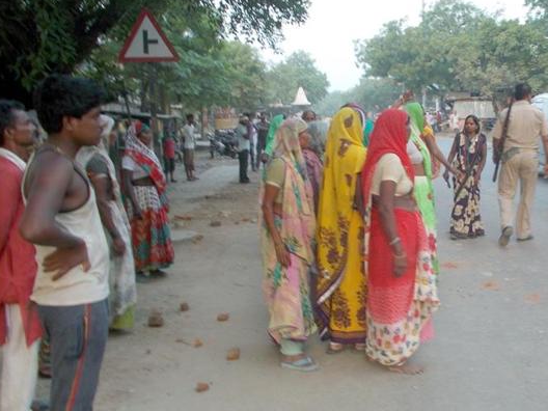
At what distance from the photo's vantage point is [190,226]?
10415 mm

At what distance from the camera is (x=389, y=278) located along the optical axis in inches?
168

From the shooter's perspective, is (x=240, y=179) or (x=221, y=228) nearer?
(x=221, y=228)

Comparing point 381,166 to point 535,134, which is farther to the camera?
point 535,134

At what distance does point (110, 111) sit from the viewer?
13918mm

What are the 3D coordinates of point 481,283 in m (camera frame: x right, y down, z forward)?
(1.99, 0.75, 6.44)

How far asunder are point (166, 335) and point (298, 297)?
137 centimetres

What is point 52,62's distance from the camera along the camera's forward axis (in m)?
8.51

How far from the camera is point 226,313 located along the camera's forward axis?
582 centimetres

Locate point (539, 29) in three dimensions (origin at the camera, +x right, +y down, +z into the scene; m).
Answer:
(16.33, -10.83, 41.27)

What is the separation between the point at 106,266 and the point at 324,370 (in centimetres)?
218

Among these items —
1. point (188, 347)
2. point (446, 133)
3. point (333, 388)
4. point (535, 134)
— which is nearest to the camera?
point (333, 388)

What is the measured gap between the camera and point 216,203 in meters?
13.0

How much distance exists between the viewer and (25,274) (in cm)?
345

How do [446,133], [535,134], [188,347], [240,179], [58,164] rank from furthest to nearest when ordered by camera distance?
[446,133], [240,179], [535,134], [188,347], [58,164]

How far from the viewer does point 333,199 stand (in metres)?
4.56

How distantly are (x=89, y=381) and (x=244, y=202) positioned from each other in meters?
10.5

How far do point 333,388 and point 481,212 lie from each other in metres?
6.94

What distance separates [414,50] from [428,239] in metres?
47.2

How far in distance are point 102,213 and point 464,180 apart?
17.0 feet

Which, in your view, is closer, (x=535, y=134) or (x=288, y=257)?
(x=288, y=257)

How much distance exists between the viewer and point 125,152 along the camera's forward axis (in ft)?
20.7

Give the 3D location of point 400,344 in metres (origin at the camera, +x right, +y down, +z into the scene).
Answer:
(0.81, 0.88, 4.28)
